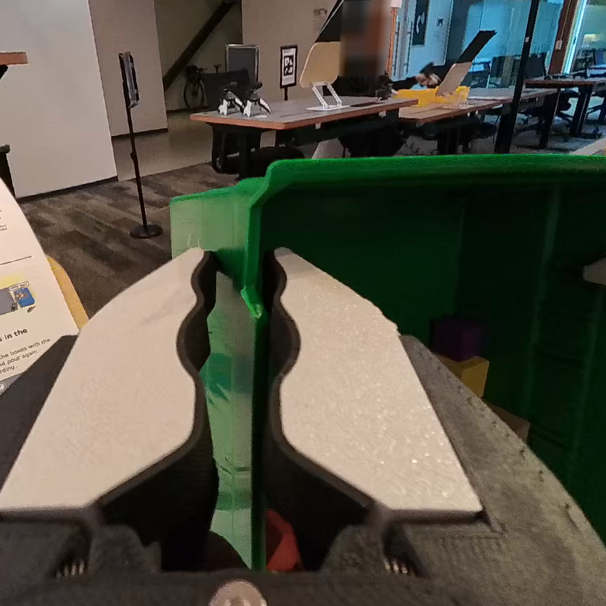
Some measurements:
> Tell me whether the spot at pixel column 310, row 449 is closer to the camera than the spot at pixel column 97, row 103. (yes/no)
Yes.
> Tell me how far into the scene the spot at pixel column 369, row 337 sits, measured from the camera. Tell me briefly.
10 centimeters from the camera.
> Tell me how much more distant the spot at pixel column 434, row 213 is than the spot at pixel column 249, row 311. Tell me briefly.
Close to 15 centimeters.
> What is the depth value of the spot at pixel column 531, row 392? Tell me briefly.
Approximately 27 centimeters.
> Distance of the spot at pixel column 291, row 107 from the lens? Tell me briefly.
270 centimeters.
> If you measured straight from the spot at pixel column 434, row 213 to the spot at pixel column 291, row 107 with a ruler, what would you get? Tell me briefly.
They're about 268 centimeters apart.
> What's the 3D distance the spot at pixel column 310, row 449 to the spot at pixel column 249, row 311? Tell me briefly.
It comes to 5 centimeters.
